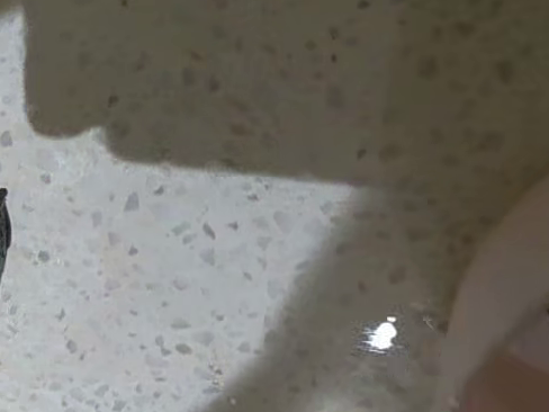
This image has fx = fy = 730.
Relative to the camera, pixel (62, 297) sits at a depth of 16.2 centimeters.
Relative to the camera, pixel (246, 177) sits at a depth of 14.8 centimeters.
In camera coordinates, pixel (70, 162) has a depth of 14.7 centimeters.
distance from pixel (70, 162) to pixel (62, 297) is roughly 3.4 centimeters
